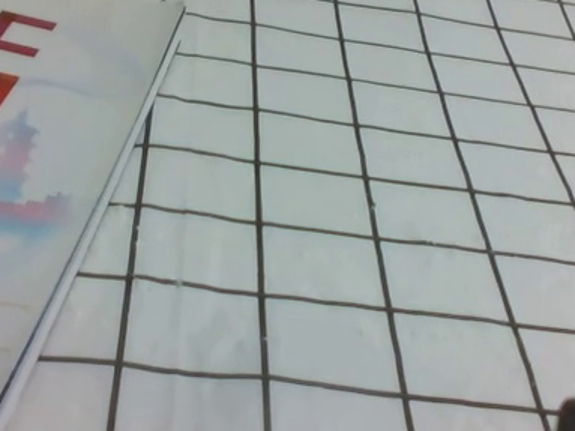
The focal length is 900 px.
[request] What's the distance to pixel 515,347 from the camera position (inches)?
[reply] Somewhere near 13.3in.
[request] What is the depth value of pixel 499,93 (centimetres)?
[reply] 48.3cm.
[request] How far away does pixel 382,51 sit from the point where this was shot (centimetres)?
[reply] Looks like 48.9cm.
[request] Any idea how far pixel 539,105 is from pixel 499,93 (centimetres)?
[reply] Best guess: 2.2cm.
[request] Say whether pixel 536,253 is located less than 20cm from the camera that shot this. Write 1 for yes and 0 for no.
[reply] 0
